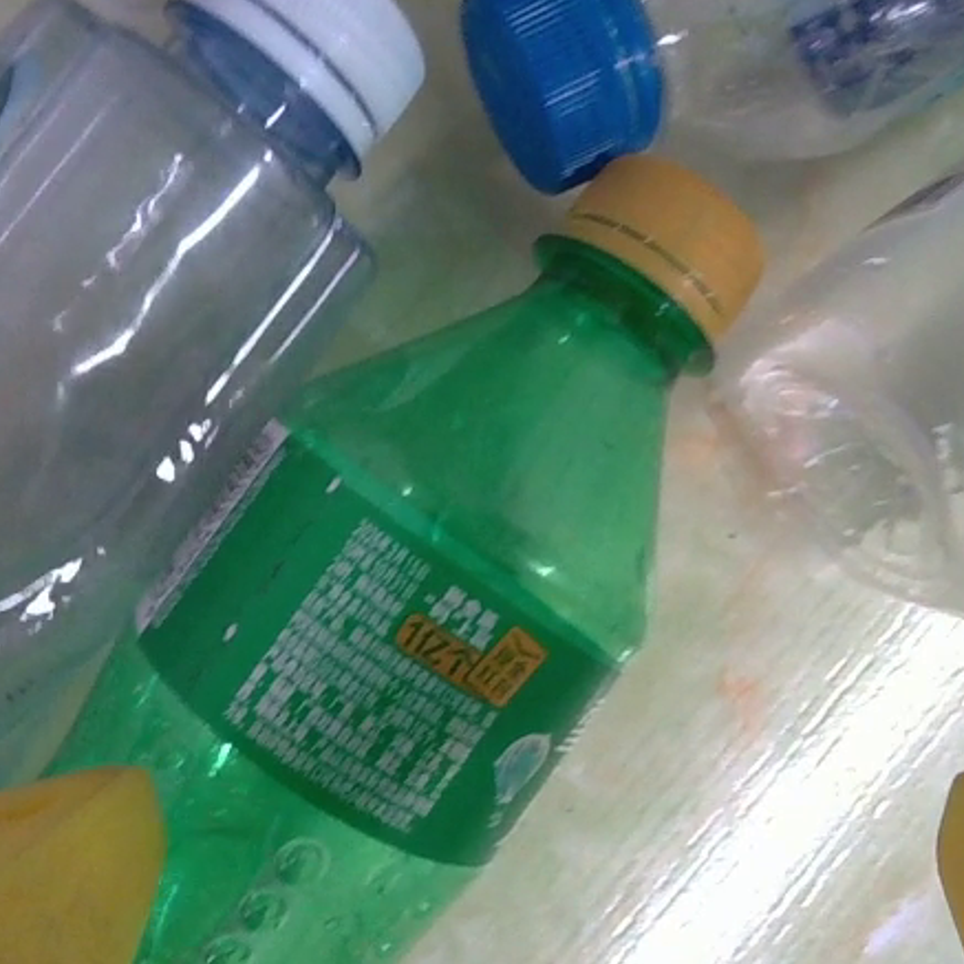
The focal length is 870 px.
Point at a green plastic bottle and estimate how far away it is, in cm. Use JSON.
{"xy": [402, 607], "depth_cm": 9.7}
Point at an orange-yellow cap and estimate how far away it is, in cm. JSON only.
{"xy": [649, 210], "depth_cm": 11.8}
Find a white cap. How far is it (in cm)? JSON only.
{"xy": [329, 25], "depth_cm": 10.9}
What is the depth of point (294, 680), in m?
0.096
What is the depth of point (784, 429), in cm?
14.9
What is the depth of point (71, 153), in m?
0.100
